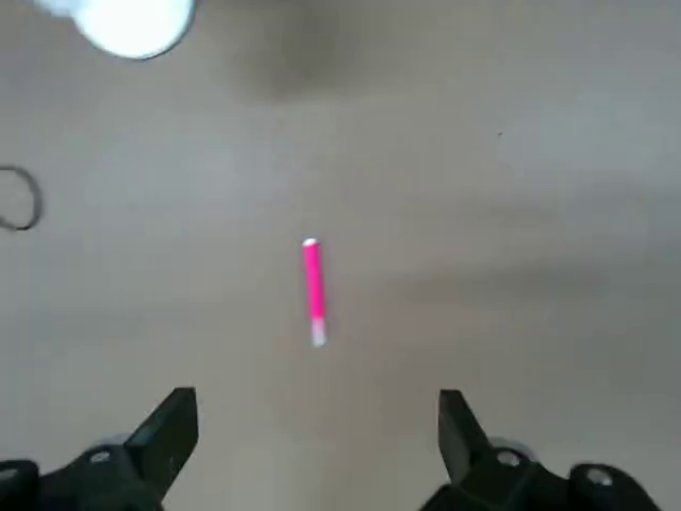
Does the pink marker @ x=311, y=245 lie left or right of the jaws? left
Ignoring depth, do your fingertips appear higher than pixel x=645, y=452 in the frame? yes
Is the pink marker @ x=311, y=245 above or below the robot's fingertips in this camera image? above
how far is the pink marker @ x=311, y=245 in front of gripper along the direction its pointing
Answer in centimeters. ~34.8 centimeters
